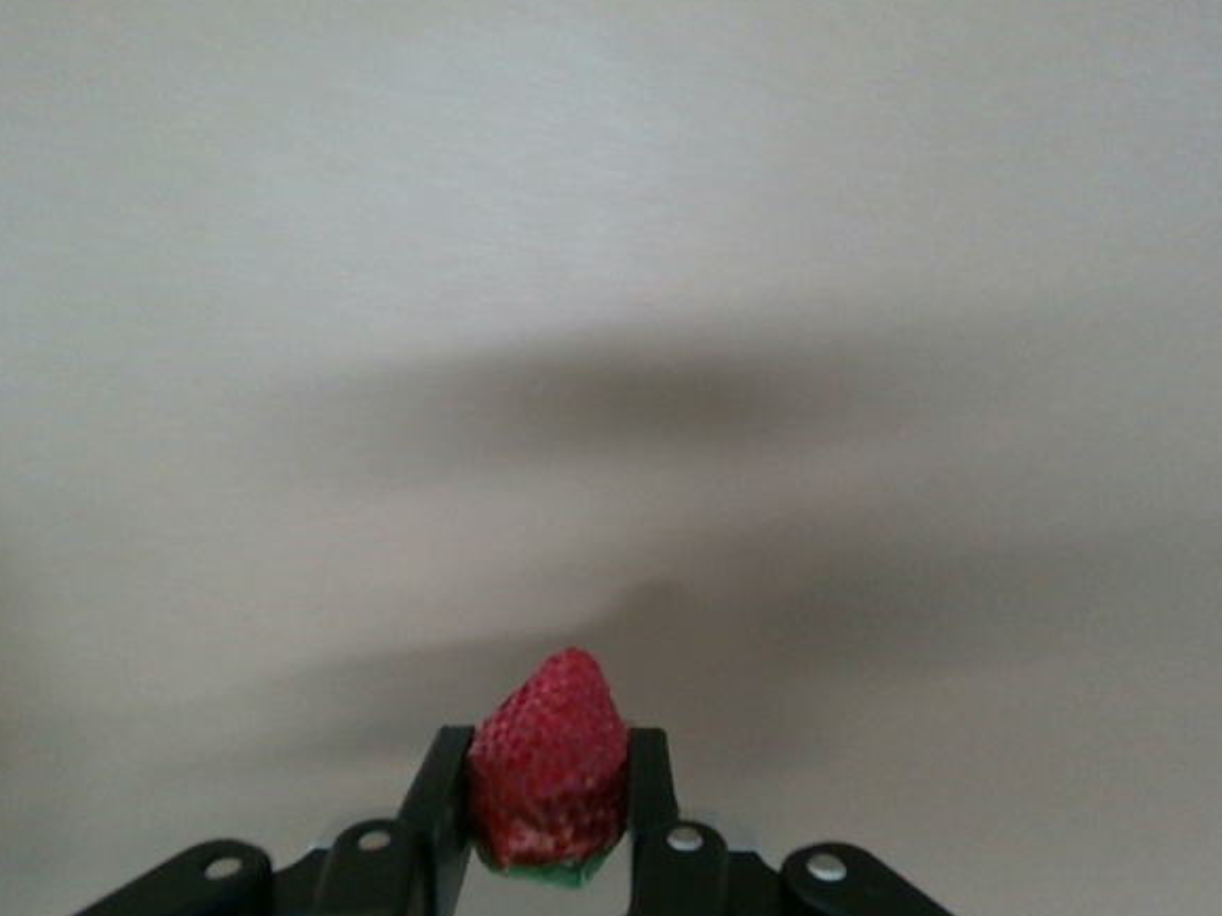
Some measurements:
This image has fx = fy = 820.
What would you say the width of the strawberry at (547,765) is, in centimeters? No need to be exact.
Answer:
roughly 3 centimeters
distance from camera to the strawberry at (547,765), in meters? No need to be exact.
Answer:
roughly 0.14 meters
